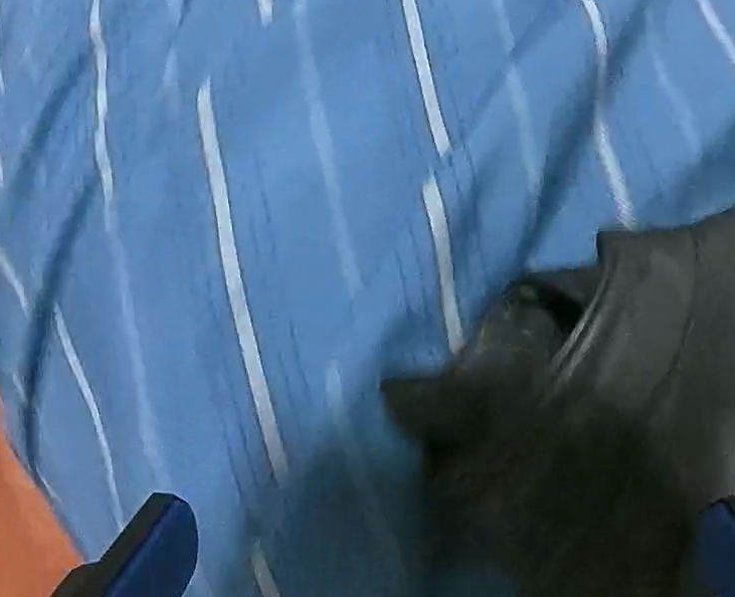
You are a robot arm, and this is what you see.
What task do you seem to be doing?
Possibly reaching for the dark item on the cloth, but it's unclear.
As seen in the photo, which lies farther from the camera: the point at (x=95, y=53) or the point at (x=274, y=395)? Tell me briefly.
That would be the point at (x=95, y=53).
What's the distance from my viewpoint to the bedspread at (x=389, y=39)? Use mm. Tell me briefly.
The camera is 192 millimeters from the bedspread at (x=389, y=39).
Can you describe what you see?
A blue cloth with pale stripes fills most of the view, with a blurry dark grey or black item at the lower right, a patch of orange at the lower left, and my blue-and-black gripper tips at the bottom.
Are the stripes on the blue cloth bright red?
No, the stripes on the blue cloth are white or pale.
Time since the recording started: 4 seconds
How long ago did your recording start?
4 seconds ago
